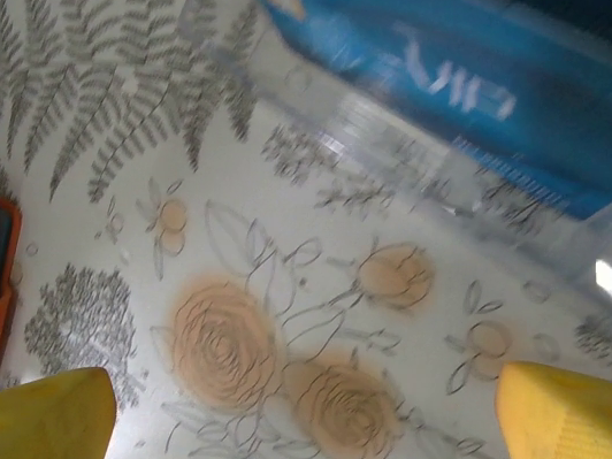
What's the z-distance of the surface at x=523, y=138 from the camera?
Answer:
I'd say 3.2 in.
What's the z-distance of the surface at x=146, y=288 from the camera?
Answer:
I'd say 5.8 in.
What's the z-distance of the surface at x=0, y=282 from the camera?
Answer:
I'd say 6.8 in.
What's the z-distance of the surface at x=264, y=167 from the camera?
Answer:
I'd say 5.1 in.
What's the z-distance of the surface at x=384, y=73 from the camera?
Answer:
I'd say 3.8 in.
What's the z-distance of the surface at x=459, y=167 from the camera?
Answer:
I'd say 4.3 in.
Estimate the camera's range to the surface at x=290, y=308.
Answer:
About 5.0 in.
